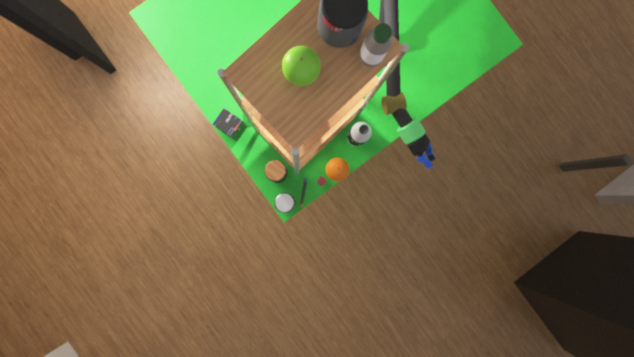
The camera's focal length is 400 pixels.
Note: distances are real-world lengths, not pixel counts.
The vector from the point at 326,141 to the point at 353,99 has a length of 0.46 metres.
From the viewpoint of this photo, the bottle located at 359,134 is 1.32 metres away.
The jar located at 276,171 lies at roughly 1.32 metres from the camera.
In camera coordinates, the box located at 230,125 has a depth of 1.33 metres.
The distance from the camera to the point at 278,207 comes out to 1.32 metres.
